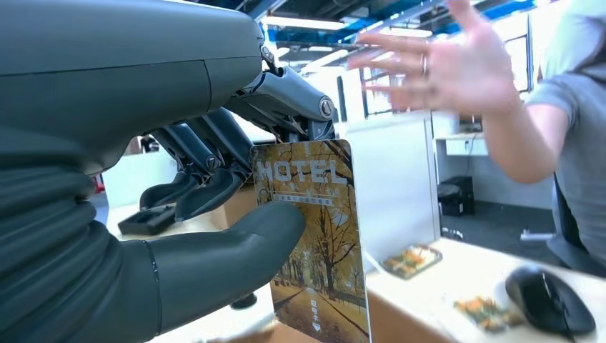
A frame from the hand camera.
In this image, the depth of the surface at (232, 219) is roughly 869 mm.
